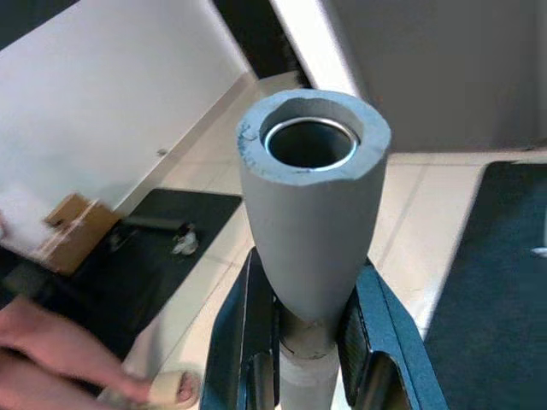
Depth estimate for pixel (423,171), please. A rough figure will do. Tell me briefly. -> About 44 inches.
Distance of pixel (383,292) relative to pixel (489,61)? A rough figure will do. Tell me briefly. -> Just about 39 inches.
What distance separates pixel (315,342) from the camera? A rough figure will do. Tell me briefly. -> Somewhere near 3 inches.
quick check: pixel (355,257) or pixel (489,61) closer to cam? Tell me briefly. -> The nearer one is pixel (355,257).
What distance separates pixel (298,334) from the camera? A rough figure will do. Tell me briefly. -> Estimated at 3 inches.
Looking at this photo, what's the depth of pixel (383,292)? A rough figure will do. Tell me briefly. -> About 3 inches.
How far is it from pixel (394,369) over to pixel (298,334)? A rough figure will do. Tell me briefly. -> Roughly 1 inch in a straight line.
